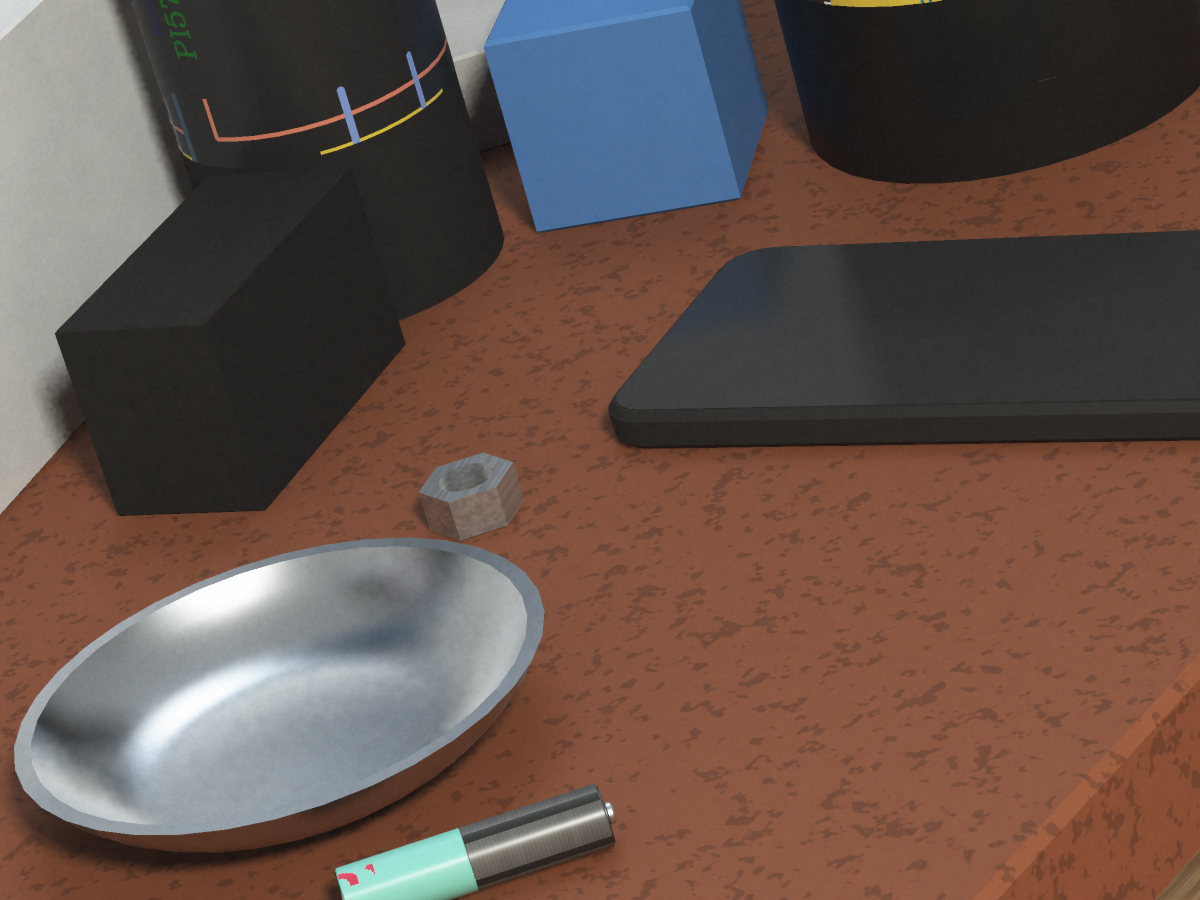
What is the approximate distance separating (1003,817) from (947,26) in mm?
246

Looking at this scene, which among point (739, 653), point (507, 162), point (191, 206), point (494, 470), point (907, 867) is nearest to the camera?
point (907, 867)

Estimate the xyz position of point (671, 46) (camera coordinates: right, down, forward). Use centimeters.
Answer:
(1.5, -8.3, 90.4)

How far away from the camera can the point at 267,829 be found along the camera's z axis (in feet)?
2.316

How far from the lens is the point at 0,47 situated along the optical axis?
2.893 feet

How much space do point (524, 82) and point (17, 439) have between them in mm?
130

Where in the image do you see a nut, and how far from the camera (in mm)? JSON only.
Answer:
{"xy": [471, 496], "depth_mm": 809}

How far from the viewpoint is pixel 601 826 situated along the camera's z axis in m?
0.697

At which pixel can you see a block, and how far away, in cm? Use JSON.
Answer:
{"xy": [626, 105], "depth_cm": 91.2}

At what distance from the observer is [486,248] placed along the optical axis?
921 millimetres

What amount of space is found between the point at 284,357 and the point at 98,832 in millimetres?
160

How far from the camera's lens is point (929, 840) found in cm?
68.0

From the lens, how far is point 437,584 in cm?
77.2

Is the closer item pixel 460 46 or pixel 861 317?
pixel 861 317

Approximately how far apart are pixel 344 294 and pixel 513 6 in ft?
0.284

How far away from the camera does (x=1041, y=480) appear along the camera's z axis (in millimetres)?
775

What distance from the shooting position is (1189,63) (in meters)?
0.906

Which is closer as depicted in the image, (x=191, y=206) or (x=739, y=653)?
(x=739, y=653)

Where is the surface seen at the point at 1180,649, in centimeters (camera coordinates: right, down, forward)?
(9.4, 3.2, 71.2)
